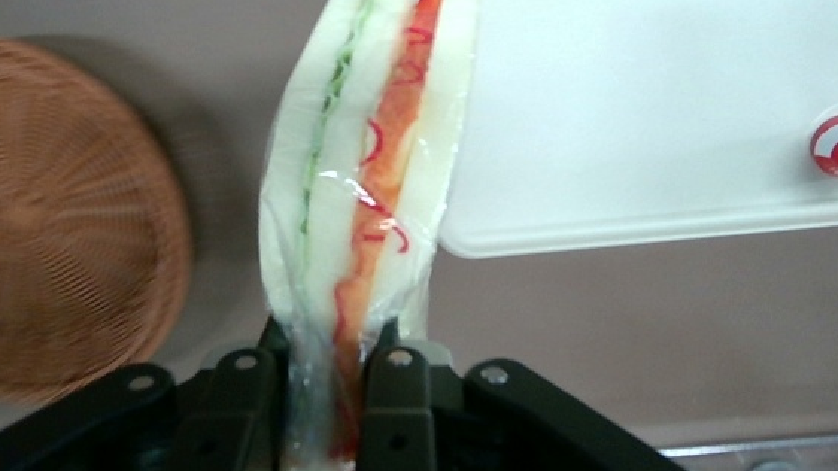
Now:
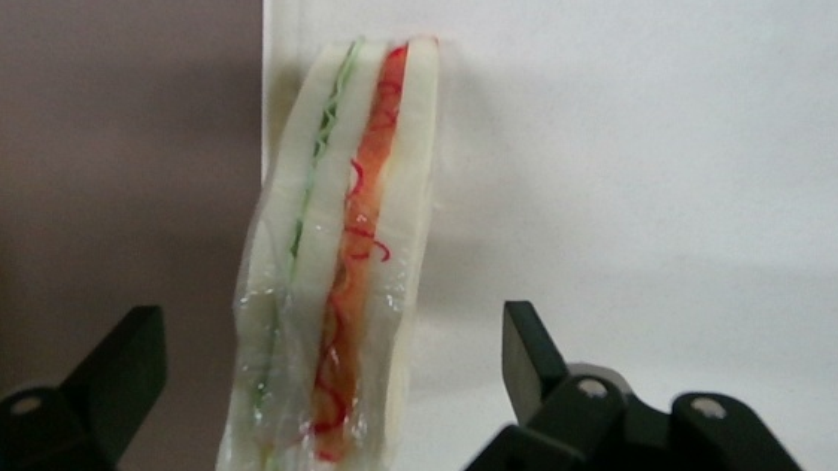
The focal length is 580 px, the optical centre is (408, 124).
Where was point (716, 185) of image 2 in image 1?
[653, 22]
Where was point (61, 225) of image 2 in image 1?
hidden
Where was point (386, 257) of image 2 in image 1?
moved
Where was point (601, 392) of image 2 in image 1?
on the gripper
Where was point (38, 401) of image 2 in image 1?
on the gripper
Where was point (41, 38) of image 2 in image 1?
[267, 11]
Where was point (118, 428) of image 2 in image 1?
on the gripper
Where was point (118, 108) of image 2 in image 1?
hidden
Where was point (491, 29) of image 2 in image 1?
out of view
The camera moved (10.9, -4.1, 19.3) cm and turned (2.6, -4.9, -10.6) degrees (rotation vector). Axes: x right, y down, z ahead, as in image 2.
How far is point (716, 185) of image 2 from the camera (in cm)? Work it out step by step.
Match in image 1: (653, 22)
Lens distortion: small
With the camera's turn undone = (653, 22) rotated by (-2.6, 4.9, 10.6) degrees = (725, 98)
Shift in y = 98 - 185 = -87 px
Pixels from centre = 98 - 124 = -26 px
Depth = (focal length * move down - pixels from centre * move ahead) / shift = (580 * (-4.1) - (-26) * 19.3) / (-87) = (-2378 - (-501.8)) / (-87) = -1876.2 / (-87) = 21.6 cm
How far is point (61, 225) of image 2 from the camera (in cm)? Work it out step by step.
Match in image 1: hidden, so can't triangulate
Estimated depth ≈ 26.9 cm
